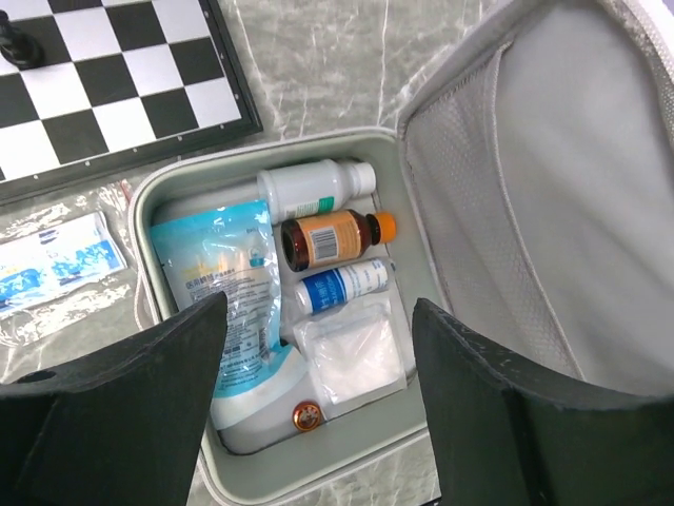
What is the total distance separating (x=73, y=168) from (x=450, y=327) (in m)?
0.32

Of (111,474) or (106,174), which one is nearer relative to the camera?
(111,474)

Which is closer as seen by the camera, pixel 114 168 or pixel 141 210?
pixel 141 210

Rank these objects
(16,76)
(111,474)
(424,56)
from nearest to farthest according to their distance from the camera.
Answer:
1. (111,474)
2. (16,76)
3. (424,56)

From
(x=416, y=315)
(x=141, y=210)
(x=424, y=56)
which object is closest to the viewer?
(x=416, y=315)

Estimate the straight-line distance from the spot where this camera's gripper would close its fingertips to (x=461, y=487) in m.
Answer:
0.07

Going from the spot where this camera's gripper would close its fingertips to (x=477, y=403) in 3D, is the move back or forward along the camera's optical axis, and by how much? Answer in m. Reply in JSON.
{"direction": "back", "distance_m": 0.067}

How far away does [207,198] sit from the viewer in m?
0.36

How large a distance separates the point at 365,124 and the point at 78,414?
1.271 ft

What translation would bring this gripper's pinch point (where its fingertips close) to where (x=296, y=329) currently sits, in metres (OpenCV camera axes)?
(-0.029, 0.048, 0.219)

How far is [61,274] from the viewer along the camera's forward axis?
1.040 ft

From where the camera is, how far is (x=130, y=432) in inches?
3.18

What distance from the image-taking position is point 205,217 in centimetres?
32.9

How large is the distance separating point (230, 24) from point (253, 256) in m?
0.21

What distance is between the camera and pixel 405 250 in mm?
379

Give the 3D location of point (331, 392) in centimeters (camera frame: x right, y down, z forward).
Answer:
(-0.4, 12.5, 37.7)

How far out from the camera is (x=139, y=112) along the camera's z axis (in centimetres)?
32.3

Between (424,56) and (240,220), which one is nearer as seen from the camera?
(240,220)

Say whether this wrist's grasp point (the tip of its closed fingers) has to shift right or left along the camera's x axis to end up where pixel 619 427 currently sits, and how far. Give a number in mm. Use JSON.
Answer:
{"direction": "right", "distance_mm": 37}

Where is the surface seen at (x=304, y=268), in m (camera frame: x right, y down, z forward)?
(-0.026, 0.011, 0.351)

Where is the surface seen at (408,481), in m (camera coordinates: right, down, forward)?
(0.076, 0.236, 0.428)

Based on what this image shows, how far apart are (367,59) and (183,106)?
190mm

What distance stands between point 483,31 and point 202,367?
19.8cm

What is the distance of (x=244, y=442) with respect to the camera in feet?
1.22

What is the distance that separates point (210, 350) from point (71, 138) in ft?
0.87

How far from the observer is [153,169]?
13.63 inches

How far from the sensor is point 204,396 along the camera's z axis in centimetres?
12.5
